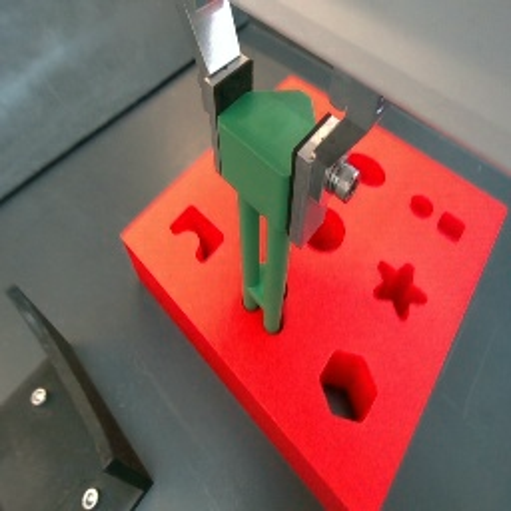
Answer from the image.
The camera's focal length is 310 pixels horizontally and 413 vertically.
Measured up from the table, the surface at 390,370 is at 5.0 cm.
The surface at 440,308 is 4.9 cm above the table.
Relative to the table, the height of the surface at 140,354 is 0.0 cm.
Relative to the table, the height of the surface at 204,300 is 5.0 cm.
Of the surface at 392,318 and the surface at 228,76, the surface at 392,318 is lower.
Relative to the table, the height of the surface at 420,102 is 20.4 cm.
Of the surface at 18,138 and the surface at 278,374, the surface at 278,374 is higher.
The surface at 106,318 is 0.0 cm above the table.
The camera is 24.6 cm above the table.
